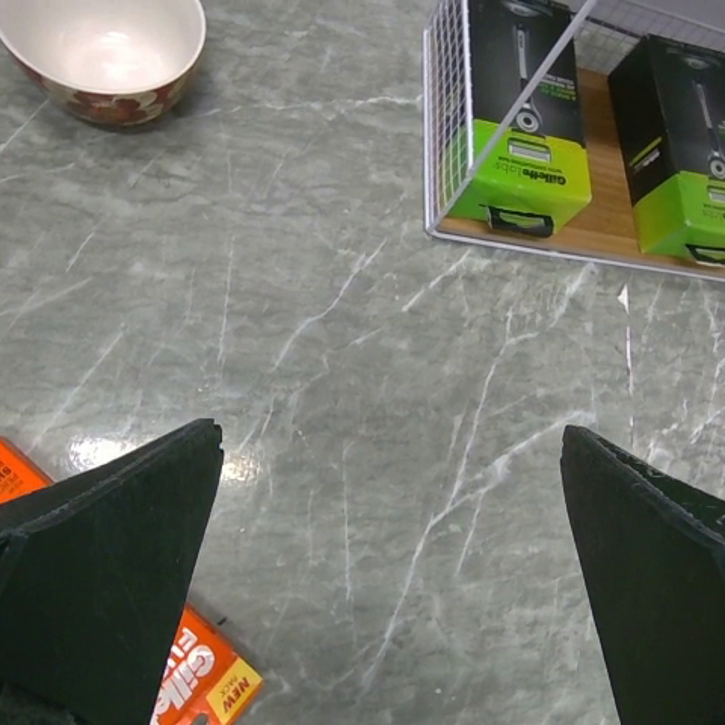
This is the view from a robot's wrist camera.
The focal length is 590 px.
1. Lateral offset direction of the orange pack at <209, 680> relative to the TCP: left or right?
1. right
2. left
2. left
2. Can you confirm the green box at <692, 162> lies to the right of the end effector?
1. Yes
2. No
1. Yes
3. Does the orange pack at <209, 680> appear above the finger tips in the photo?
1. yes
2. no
2. no
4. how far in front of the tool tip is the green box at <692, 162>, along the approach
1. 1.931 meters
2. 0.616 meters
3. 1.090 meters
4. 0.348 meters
4. 0.348 meters
